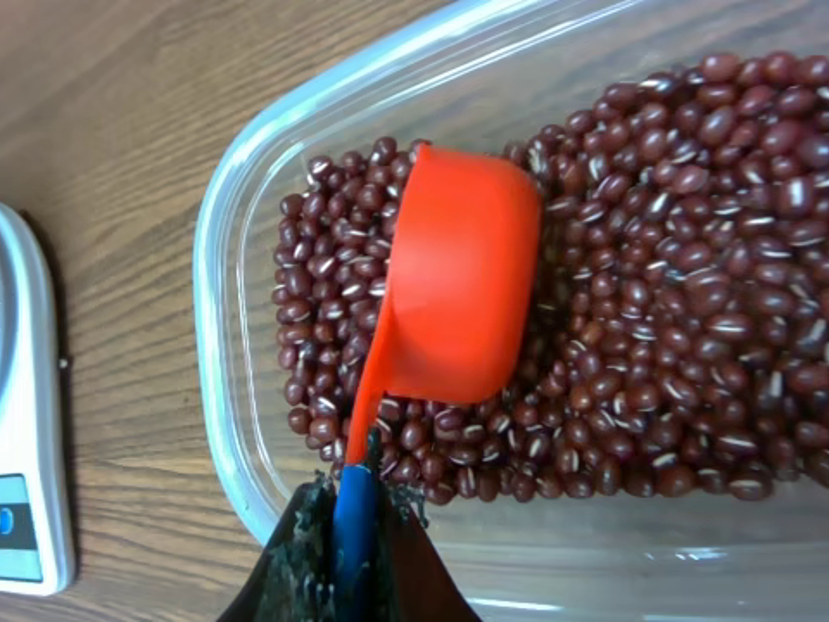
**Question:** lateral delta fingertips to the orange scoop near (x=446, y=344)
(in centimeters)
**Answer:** Right by 1.6 centimeters.

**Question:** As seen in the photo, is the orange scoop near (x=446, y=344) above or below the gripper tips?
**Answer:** Above.

